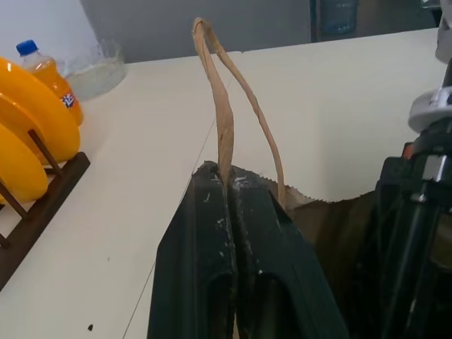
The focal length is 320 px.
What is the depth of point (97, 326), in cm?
26.8
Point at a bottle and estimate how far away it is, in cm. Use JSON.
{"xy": [42, 65], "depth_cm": 52.0}
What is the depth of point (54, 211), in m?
0.40
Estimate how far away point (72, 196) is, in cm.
41.9
